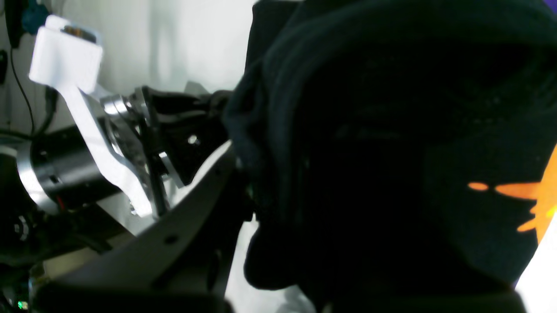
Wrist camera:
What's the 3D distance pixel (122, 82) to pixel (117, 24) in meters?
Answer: About 0.077 metres
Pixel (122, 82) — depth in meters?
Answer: About 0.332 metres
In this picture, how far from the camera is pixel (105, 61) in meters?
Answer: About 0.345 metres
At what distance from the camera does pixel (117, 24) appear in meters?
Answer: About 0.321 metres
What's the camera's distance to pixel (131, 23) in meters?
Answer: About 0.308 metres
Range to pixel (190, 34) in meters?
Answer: About 0.263 metres
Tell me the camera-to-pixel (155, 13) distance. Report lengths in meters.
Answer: About 0.285 metres
